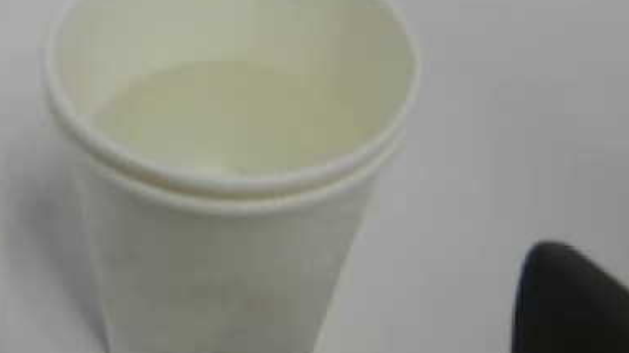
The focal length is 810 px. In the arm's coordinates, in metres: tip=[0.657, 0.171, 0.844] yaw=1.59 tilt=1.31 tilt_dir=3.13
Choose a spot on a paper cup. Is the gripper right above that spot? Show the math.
Paper cup: at (233, 188)
Where the gripper would land: (263, 274)
Error right in the image ~ -0.006 m
Error up in the image ~ 0.004 m
Image right, in the arm's axes = (cos(yaw), sin(yaw)) = (cos(1.59), sin(1.59)) = (-0.019, 1.000)
Image up, in the arm's axes = (-sin(yaw), cos(yaw)) = (-1.000, -0.019)
Move = error right * image right + error up * image up = -0.006 * (-0.019, 1.000) + 0.004 * (-1.000, -0.019) = (-0.004, -0.006) m
Target = tip + move = (0.657, 0.171) + (-0.004, -0.006) = (0.653, 0.165) m
Length of the move = sqrt((-0.004)**2 + (-0.006)**2) = 0.007 m
Lined up (within 0.02 m)? 0.007 < 0.02, so yes
